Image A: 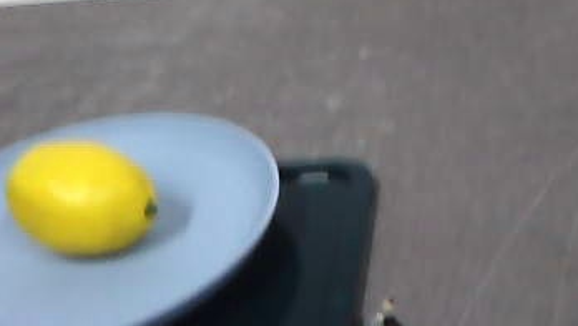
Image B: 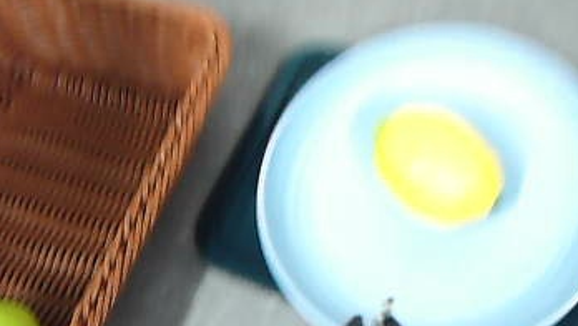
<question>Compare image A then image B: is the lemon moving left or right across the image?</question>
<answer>right</answer>
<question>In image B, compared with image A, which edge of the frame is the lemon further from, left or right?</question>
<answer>left</answer>
